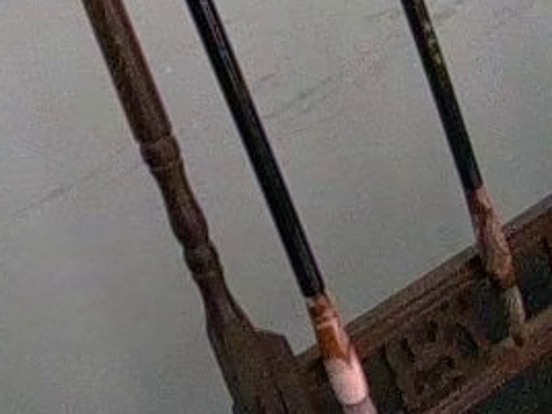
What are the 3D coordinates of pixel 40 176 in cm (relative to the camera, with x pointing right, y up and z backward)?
(-12.0, 1.6, -40.1)

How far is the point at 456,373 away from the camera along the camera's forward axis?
318 mm

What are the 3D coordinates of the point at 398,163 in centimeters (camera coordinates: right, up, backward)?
(7.2, 2.7, -51.0)

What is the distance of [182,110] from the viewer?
433mm

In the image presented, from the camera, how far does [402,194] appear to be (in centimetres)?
51.6

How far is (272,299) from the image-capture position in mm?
485

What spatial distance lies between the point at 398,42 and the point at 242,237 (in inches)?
5.86

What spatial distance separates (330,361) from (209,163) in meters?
0.183

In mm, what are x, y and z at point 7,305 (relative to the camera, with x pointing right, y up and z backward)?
(-139, -51, -407)

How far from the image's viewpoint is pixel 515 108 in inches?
21.45

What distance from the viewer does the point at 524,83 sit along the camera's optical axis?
0.545m

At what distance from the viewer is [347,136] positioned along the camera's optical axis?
48.8cm

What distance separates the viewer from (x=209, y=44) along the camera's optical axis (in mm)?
270

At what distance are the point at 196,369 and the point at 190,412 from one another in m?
0.026

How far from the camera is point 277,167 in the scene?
11.43 inches

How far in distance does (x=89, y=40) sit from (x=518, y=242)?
220mm
